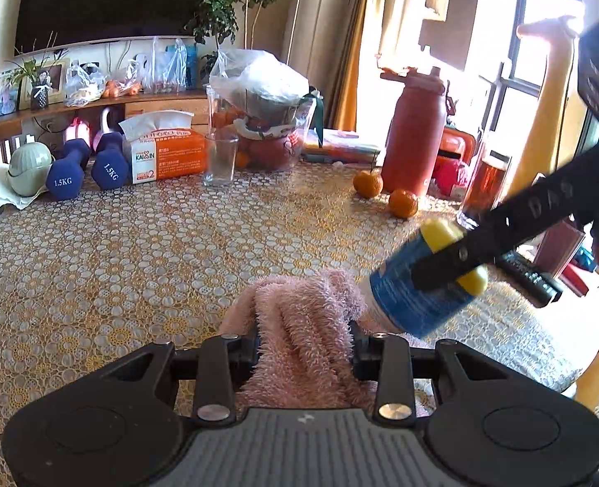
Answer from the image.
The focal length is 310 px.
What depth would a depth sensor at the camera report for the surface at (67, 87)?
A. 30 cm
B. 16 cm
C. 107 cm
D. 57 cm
C
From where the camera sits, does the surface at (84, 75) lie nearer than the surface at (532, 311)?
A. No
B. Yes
A
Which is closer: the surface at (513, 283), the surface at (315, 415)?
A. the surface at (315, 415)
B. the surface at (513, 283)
A
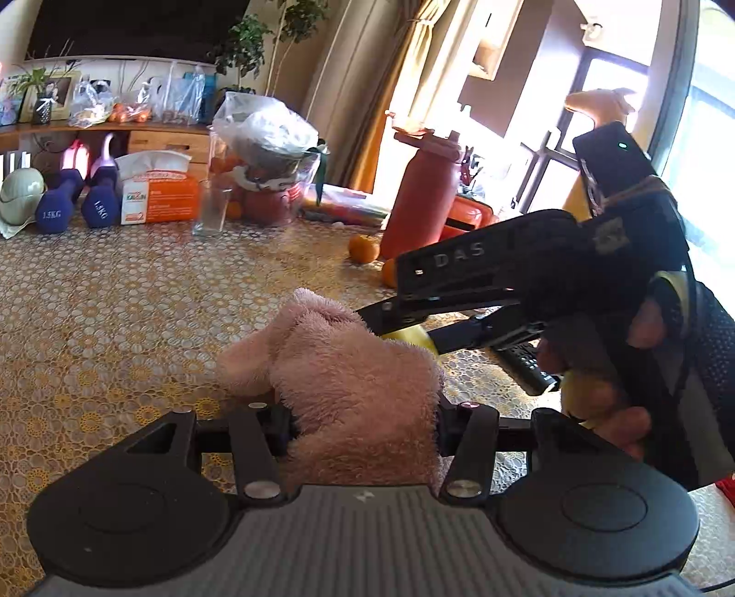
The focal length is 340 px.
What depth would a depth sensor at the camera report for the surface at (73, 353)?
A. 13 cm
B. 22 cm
B
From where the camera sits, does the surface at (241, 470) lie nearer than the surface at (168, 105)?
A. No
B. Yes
B
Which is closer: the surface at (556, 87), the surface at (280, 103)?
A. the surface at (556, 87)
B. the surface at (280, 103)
B
